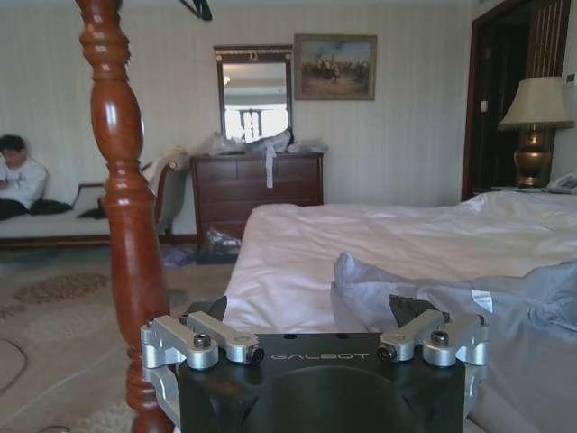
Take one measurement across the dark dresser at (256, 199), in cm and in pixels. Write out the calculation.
Real size ≈ 114.8 cm
Opposite edges: (195, 200), (322, 198)
Apparent size = √((322 − 195)² + (200 − 198)²) = 127 px
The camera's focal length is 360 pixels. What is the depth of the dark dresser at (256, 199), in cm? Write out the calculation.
Depth = focal length × real size / apparent size = 360 × 114.8 / 127 = 325.4 cm
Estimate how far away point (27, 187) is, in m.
3.338
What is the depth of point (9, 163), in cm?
333.7
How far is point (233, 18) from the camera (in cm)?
337.9
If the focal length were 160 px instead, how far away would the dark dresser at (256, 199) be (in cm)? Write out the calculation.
Depth = focal length × real size / apparent size = 160 × 114.8 / 127 = 144.6 cm
